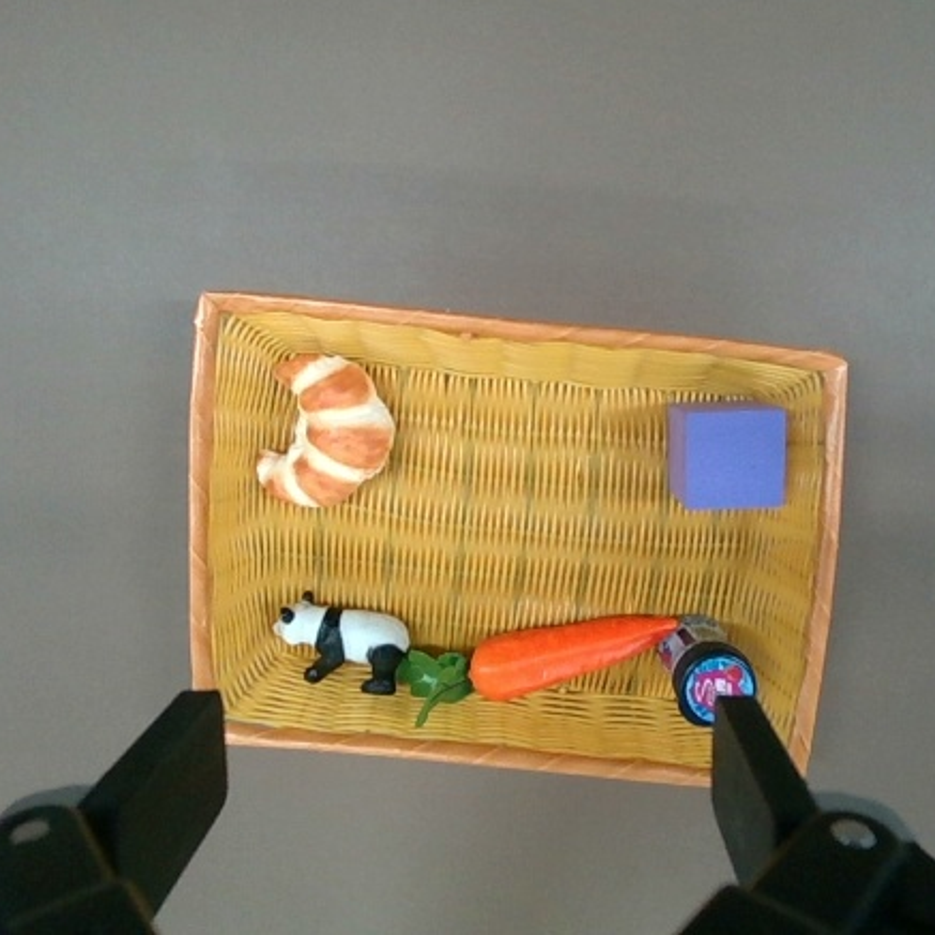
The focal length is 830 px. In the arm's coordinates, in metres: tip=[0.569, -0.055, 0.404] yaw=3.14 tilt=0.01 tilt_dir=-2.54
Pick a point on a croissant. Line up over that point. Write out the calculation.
Croissant: at (345, 426)
Going straight down, the gripper lands at: (500, 474)
Error right in the image ≈ -0.093 m
Error up in the image ≈ 0.038 m
Image right, in the arm's axes = (cos(yaw), sin(yaw)) = (cos(3.14), sin(3.14)) = (-1.000, 0.002)
Image up, in the arm's axes = (-sin(yaw), cos(yaw)) = (-0.002, -1.000)
Move = error right × image right + error up × image up = -0.093 × (-1.000, 0.002) + 0.038 × (-0.002, -1.000) = (0.093, -0.038) m
Target = tip + move = (0.569, -0.055) + (0.093, -0.038) = (0.662, -0.093) m
Distance to move = √(0.093² + (-0.038)²) = 0.100 m
Lined up before the move (within 0.02 m)? 0.100 ≥ 0.02, so no
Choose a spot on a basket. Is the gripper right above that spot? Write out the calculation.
Basket: at (520, 508)
Going straight down, the gripper lands at: (500, 474)
Error right in the image ≈ 0.014 m
Error up in the image ≈ -0.024 m
Image right, in the arm's axes = (cos(yaw), sin(yaw)) = (cos(3.14), sin(3.14)) = (-1.000, 0.002)
Image up, in the arm's axes = (-sin(yaw), cos(yaw)) = (-0.002, -1.000)
Move = error right × image right + error up × image up = 0.014 × (-1.000, 0.002) + (-0.024) × (-0.002, -1.000) = (-0.014, 0.024) m
Target = tip + move = (0.569, -0.055) + (-0.014, 0.024) = (0.555, -0.031) m
Distance to move = √((-0.014)² + 0.024²) = 0.028 m
Lined up (within 0.02 m)? 0.028 ≥ 0.02, so no
